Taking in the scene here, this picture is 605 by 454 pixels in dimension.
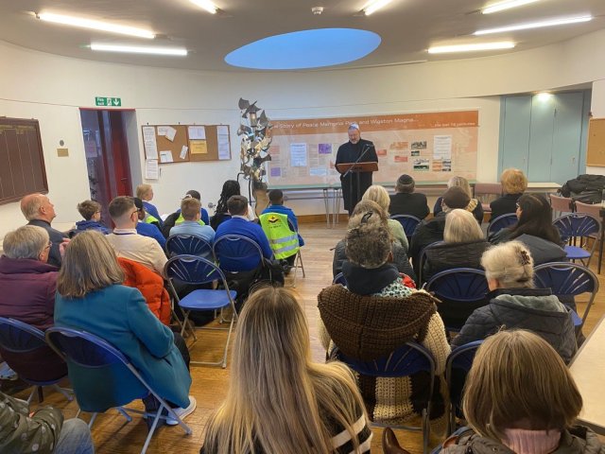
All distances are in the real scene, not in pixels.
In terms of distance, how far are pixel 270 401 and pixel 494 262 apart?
1.39 metres

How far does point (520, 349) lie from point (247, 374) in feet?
2.10

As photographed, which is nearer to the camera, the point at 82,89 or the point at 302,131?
the point at 82,89

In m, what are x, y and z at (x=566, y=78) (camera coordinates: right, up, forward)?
(4.35, 2.45, 6.99)

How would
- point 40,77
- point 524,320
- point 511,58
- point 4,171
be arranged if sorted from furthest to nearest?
point 511,58, point 40,77, point 4,171, point 524,320

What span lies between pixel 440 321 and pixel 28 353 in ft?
6.74

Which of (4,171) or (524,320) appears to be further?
(4,171)

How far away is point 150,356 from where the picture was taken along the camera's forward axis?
2076 millimetres

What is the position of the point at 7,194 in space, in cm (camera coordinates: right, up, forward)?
(-353, 39, 508)

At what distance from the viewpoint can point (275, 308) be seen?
42.1 inches

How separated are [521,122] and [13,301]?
27.5ft

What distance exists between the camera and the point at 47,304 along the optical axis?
2271 mm

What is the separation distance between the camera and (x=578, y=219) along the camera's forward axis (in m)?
4.44

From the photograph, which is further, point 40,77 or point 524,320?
point 40,77

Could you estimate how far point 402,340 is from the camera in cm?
168

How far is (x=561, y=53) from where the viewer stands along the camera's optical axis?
7.08m

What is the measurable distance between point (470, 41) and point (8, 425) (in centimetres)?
717

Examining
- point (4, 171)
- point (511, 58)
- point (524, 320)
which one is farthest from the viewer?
point (511, 58)

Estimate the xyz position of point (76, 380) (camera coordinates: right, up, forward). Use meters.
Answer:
(-1.08, -0.73, 2.03)

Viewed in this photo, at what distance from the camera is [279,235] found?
4648 mm

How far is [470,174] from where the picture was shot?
326 inches

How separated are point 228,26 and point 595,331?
4.89 metres

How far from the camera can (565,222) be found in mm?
4492
